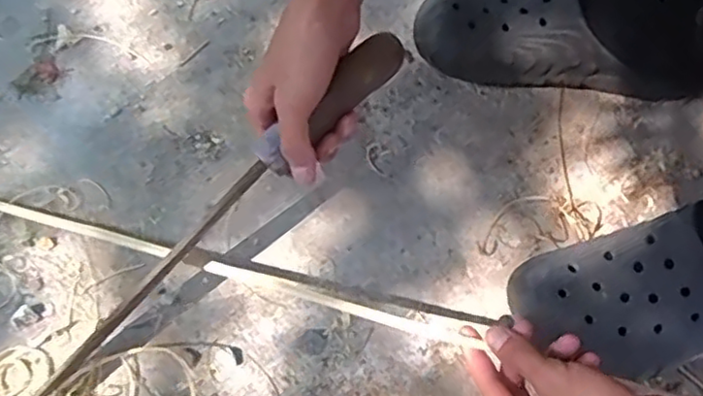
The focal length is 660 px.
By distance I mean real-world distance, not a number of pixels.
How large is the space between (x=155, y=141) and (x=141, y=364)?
207 mm

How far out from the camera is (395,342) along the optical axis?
547 millimetres

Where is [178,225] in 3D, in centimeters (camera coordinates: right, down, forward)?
(-14.9, 2.5, 58.5)

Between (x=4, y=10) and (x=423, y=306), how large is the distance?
516 mm

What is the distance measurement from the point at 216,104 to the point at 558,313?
368 millimetres

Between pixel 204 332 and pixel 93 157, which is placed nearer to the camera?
pixel 204 332

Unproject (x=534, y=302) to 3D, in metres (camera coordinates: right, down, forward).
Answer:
(0.144, 0.082, 0.508)

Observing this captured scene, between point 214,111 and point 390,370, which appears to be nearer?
point 390,370

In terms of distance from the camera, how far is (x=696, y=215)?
0.503 meters

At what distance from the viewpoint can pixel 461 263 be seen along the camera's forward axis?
22.66 inches

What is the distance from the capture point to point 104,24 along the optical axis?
68.4cm

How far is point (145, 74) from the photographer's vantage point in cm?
65.7

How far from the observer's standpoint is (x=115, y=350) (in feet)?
1.802

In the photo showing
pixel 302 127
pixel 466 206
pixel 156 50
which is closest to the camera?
pixel 302 127

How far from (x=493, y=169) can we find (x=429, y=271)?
11.7 cm

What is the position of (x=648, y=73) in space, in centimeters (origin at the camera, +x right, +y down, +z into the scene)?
(27.4, -11.5, 59.5)

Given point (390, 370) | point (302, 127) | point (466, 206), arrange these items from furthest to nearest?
point (466, 206) → point (390, 370) → point (302, 127)

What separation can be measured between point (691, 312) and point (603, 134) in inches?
7.76

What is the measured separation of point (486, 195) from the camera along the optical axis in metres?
0.600

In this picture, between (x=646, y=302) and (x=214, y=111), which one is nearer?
(x=646, y=302)

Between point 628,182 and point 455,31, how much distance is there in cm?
21.4

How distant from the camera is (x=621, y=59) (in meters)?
0.585

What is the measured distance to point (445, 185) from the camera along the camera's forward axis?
605 millimetres
